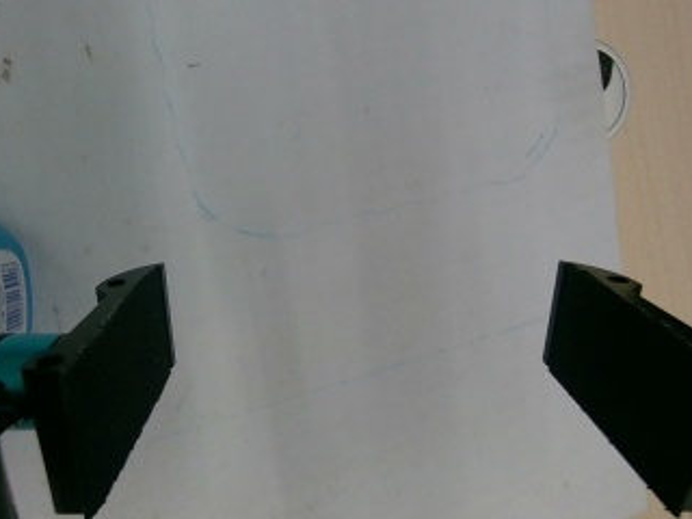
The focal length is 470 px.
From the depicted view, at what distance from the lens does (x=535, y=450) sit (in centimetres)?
24.7

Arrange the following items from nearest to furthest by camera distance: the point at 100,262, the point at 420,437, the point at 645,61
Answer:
the point at 100,262 → the point at 420,437 → the point at 645,61

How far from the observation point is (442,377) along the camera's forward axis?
228mm

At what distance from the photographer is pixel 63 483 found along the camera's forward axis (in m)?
0.06

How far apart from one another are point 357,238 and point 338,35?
3.43 inches

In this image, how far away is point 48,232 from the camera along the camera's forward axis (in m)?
0.17

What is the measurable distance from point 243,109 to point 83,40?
66 millimetres

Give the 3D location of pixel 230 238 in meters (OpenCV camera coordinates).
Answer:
(-0.049, -0.009, 0.195)

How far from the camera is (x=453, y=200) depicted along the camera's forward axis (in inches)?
8.68

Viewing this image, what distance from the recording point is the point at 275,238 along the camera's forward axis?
0.656 feet

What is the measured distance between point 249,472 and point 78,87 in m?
0.18

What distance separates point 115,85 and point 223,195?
0.195 ft

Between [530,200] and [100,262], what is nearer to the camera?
[100,262]

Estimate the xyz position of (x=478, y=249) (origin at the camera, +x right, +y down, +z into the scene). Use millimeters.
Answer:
(62, -5, 226)

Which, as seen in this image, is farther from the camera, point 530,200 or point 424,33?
point 530,200

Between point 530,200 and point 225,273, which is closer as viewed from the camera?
point 225,273

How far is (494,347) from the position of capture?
23.4 cm

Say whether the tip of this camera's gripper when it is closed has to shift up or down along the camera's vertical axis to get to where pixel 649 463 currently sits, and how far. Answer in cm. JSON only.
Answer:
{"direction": "down", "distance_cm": 2.7}

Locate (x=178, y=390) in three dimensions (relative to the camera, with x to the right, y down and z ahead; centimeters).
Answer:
(-7.1, 5.6, 19.5)

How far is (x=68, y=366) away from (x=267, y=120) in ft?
0.49

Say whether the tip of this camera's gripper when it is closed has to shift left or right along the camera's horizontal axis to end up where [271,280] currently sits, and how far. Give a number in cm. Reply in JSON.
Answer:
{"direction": "left", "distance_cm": 3.2}

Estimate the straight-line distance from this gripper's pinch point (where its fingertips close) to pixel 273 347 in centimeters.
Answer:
10.2

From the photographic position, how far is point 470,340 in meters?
0.23

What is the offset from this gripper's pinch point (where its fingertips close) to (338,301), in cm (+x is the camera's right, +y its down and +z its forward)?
(-0.3, 1.2, 9.8)

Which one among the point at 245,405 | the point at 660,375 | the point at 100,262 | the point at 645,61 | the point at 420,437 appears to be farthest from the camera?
the point at 645,61

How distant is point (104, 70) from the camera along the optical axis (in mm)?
175

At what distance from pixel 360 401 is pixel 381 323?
0.04 meters
